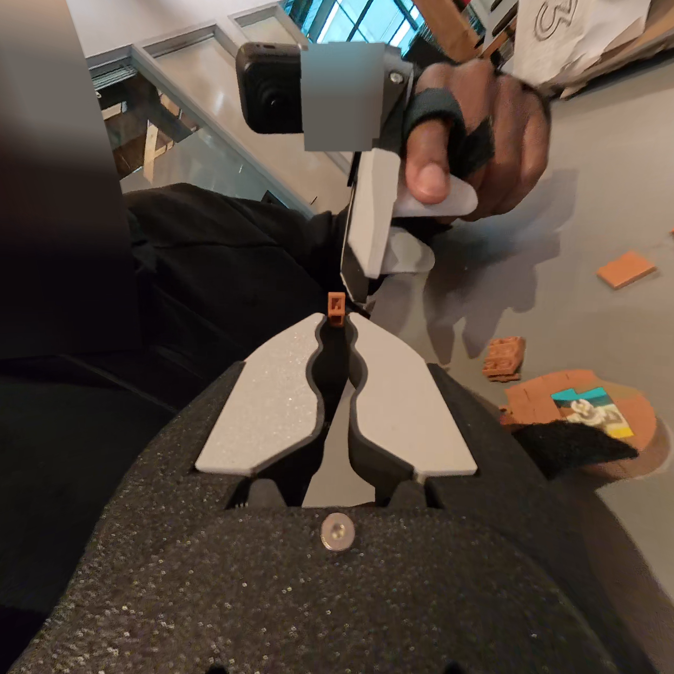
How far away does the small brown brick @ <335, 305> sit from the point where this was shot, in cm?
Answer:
around 14.3 cm
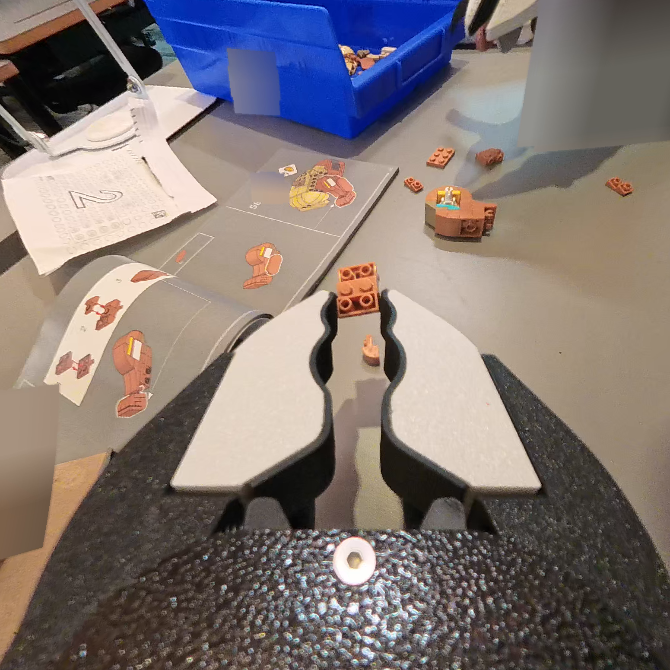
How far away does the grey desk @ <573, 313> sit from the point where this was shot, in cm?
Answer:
around 19.1 cm
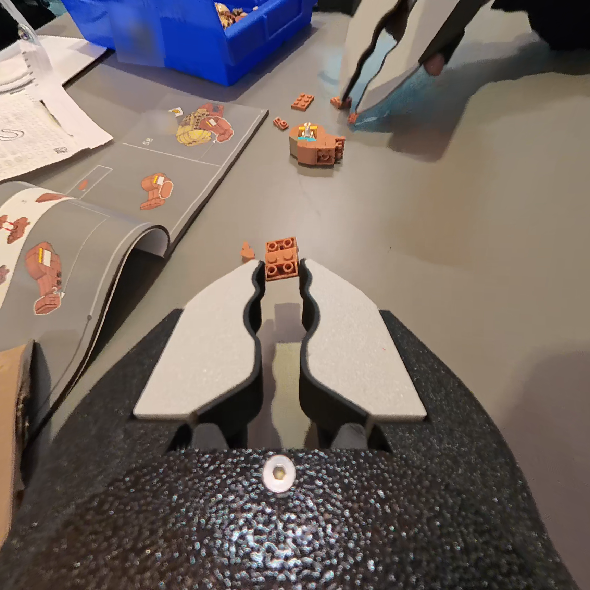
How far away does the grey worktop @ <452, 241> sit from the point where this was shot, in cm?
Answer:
around 20.3 cm
